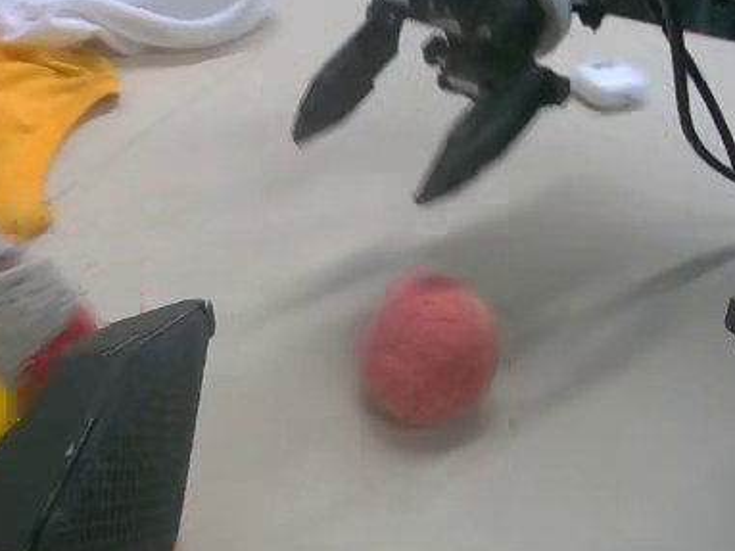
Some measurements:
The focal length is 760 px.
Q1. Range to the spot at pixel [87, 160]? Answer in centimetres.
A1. 48.2

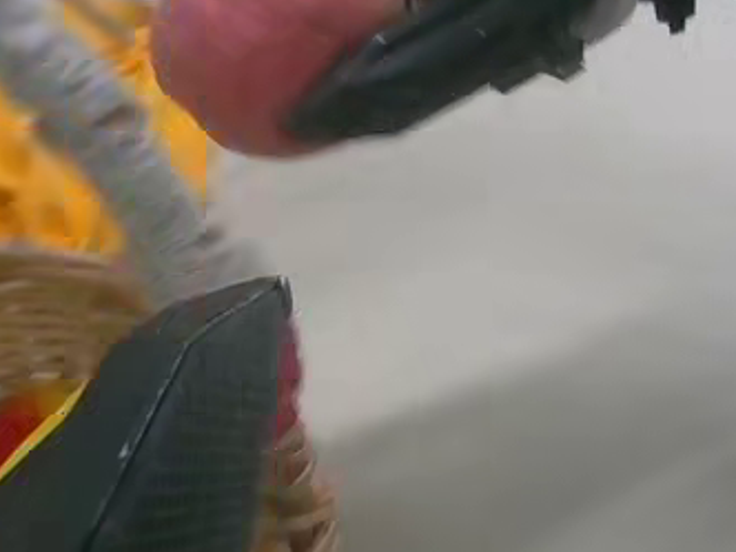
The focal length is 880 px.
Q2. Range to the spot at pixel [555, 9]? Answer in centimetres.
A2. 22.3

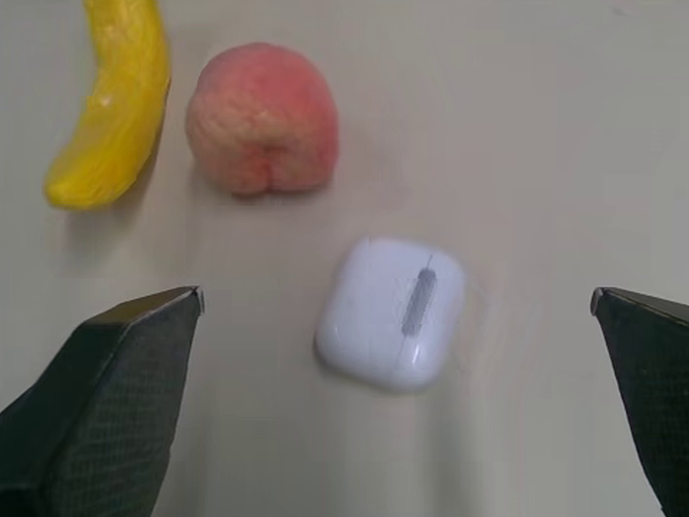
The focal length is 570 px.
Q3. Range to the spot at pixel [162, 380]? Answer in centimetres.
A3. 8.4

